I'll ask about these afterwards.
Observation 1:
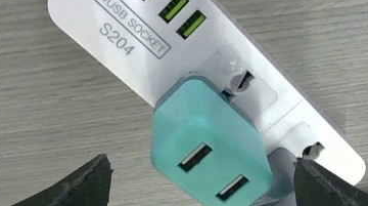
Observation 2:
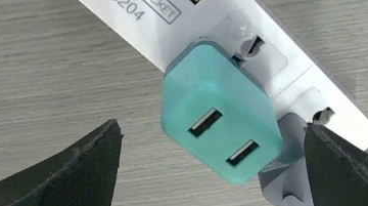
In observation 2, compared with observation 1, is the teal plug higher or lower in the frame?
higher

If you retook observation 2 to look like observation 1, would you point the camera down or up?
up

